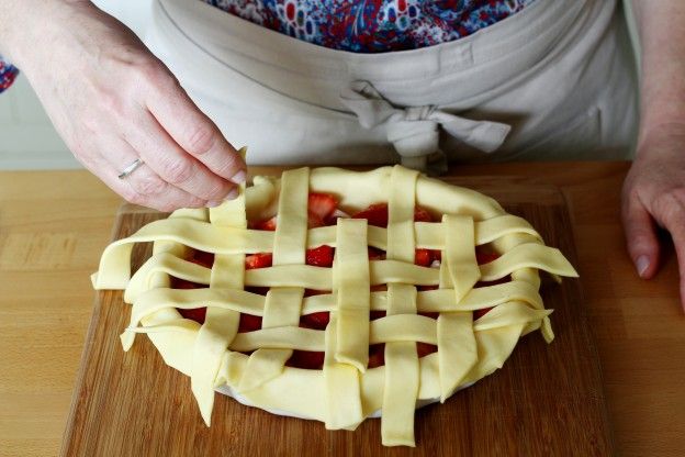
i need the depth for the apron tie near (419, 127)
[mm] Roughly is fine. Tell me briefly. Depth: 1056mm.
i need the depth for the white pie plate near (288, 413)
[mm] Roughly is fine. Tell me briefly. I'd estimate 893mm.
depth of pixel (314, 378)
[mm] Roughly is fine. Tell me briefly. The camera is 875mm from pixel (314, 378).
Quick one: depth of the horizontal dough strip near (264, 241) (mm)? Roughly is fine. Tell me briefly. Roughly 956mm from the viewpoint.
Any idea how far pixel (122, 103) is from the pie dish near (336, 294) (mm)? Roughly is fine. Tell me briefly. approx 191mm
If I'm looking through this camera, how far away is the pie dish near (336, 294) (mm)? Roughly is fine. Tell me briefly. I'd estimate 924mm.
